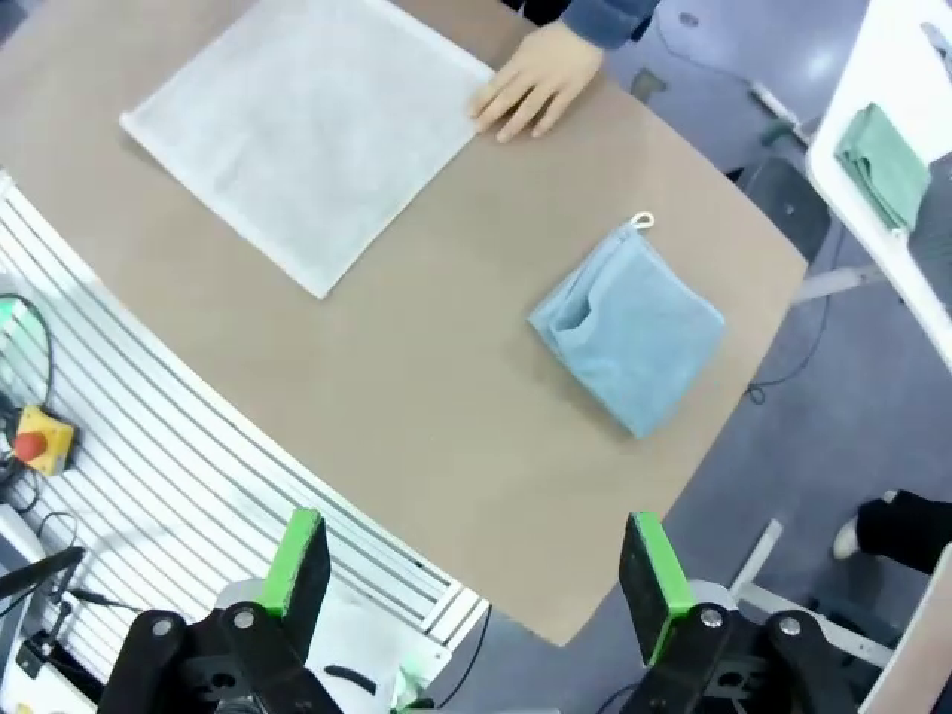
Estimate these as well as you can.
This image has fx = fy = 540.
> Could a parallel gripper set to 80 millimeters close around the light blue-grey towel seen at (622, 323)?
no
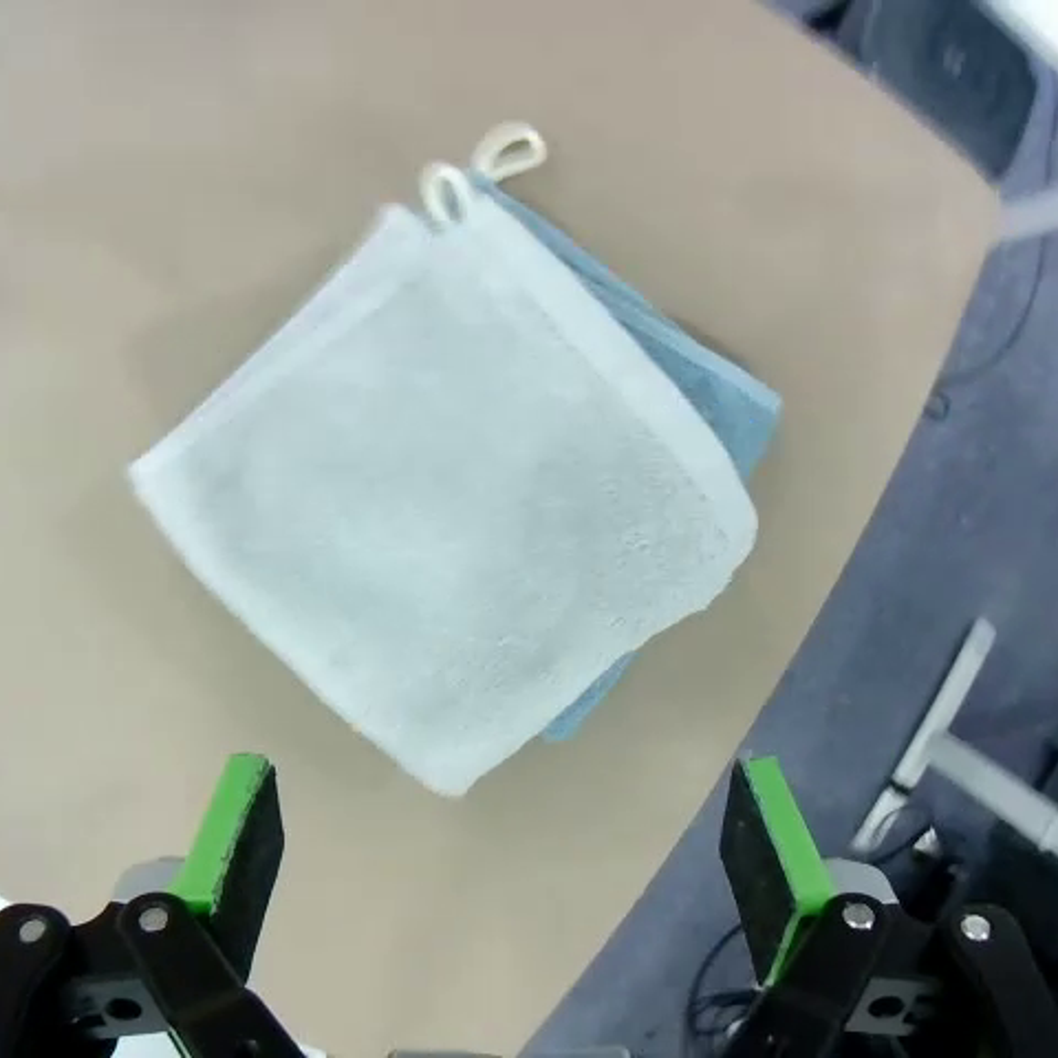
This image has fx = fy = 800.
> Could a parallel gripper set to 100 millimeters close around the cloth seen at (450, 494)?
no
